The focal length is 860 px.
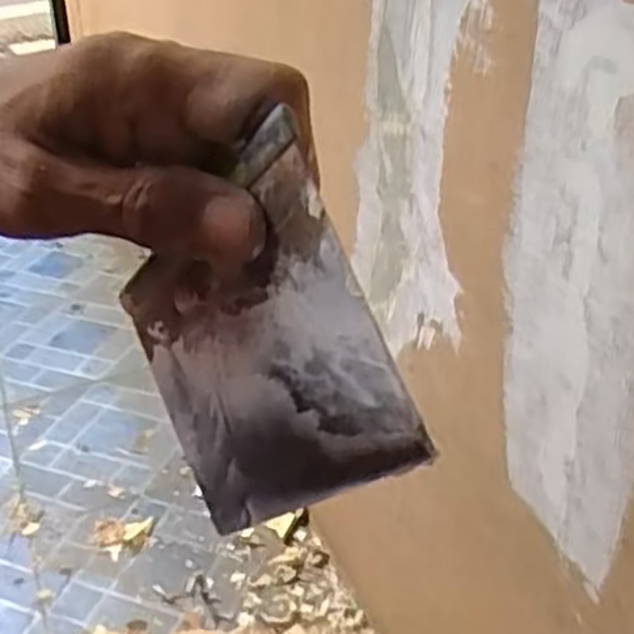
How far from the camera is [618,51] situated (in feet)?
0.967

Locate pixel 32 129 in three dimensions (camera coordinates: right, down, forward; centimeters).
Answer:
(-7.4, -4.9, 22.4)

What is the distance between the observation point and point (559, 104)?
1.086ft

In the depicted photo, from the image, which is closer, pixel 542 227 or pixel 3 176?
pixel 3 176

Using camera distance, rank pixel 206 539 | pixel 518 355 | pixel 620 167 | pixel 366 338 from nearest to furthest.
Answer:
pixel 366 338 → pixel 620 167 → pixel 518 355 → pixel 206 539

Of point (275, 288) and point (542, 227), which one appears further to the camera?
point (542, 227)

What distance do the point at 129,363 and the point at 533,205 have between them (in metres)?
0.733

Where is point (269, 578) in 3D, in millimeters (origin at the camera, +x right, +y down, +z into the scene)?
(-40, 217, 730)

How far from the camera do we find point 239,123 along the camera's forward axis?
215 mm

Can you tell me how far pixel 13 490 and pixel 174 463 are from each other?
152 millimetres

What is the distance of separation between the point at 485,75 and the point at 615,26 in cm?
8.6

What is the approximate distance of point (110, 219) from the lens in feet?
0.730

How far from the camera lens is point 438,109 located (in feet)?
1.382

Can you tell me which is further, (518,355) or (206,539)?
(206,539)

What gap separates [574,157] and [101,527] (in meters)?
0.596

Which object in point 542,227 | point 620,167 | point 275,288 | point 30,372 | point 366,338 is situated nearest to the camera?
point 366,338

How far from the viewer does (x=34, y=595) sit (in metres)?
0.730

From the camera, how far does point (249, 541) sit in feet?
2.512

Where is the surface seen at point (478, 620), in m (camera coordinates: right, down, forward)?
(0.096, 0.180, 0.520)

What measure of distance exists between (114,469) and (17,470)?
95mm

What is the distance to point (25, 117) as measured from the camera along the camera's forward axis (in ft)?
0.734

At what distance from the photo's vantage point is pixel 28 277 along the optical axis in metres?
1.209

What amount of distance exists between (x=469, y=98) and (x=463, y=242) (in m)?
0.072
